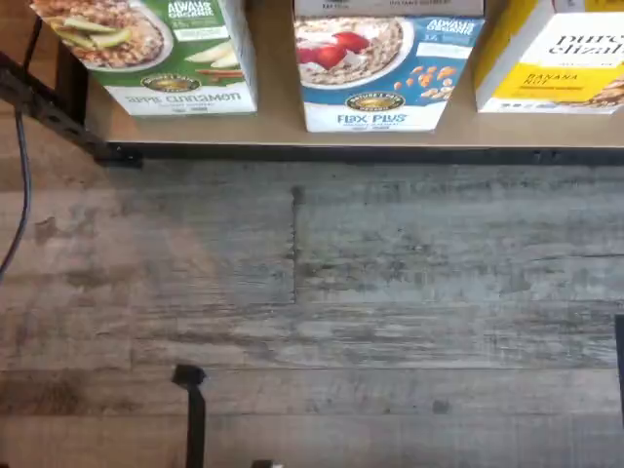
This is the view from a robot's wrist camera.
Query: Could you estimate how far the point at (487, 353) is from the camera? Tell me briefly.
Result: 62.5 cm or so.
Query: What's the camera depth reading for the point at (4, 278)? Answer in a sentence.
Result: I'd say 65.7 cm.
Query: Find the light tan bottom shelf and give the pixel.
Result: (278, 122)
